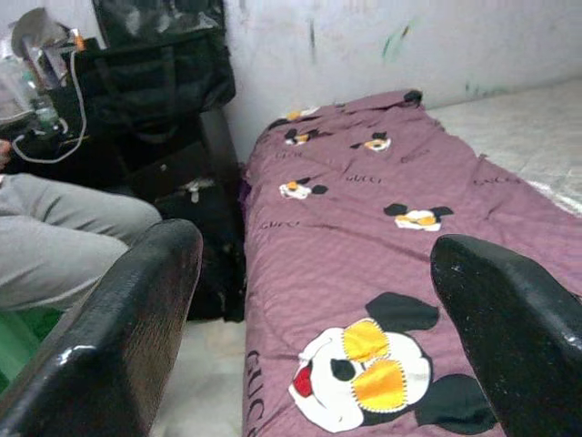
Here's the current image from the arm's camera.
**Question:** I want to know how far the spot at [390, 224] is from the camera. [mm] Reply in plain English.
**Answer:** 759 millimetres or so.

**Question:** The spot at [112, 15] and the spot at [193, 195]: distance? [mm] Reply in plain English.
**Answer:** Roughly 663 millimetres.

**Question:** Not the pixel distance, the real one: how far is the spot at [19, 205] from the spot at [390, 224]? [mm] Reply in plain English.
**Answer:** Roughly 773 millimetres in a straight line.

**Question:** Tell me which of the spot at [19, 205] and the spot at [127, 309] sits nearer to the lens. Reply in plain English.
**Answer:** The closer one is the spot at [127, 309].

